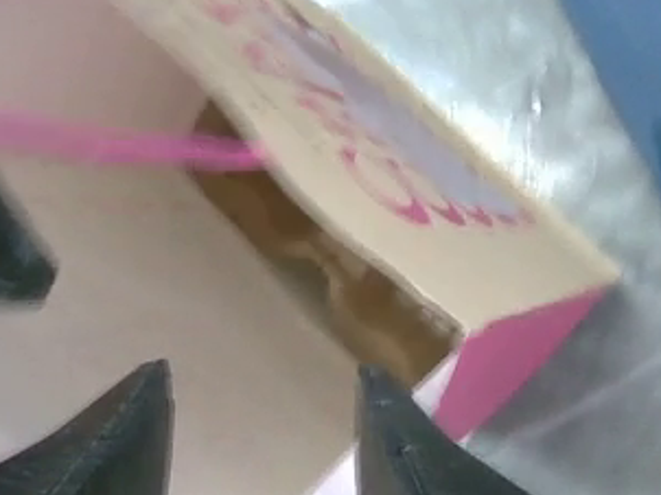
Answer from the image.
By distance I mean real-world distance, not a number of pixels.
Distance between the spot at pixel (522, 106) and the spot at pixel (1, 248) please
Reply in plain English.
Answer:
The spot at pixel (1, 248) lies at a distance from the spot at pixel (522, 106) of about 12.8 inches.
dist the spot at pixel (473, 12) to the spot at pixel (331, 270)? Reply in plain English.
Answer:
The segment joining the spot at pixel (473, 12) and the spot at pixel (331, 270) has a length of 6.3 inches.
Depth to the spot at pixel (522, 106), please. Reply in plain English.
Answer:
Relative to the camera, the spot at pixel (522, 106) sits at a depth of 18.0 inches.
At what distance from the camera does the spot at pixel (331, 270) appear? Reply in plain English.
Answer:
The scene depth at the spot at pixel (331, 270) is 17.5 inches.
